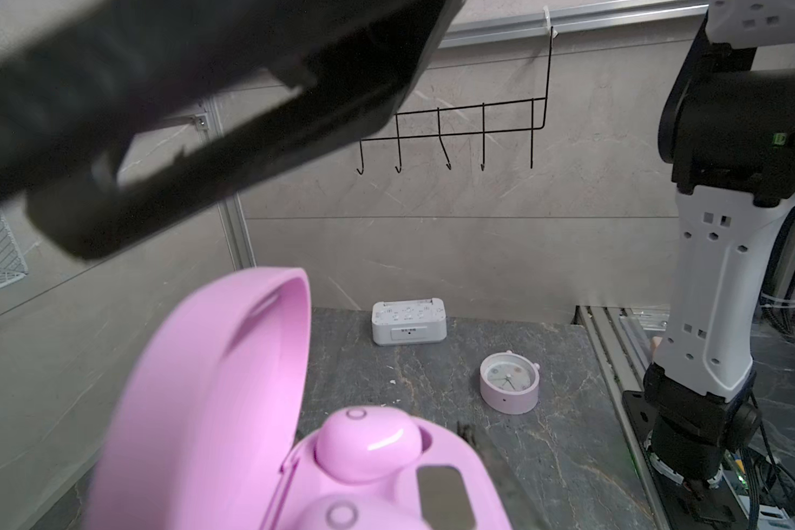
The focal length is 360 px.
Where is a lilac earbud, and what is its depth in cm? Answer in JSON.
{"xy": [350, 442], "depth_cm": 6.8}
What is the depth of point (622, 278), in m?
0.696
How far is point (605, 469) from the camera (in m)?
0.437
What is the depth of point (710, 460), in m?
0.381
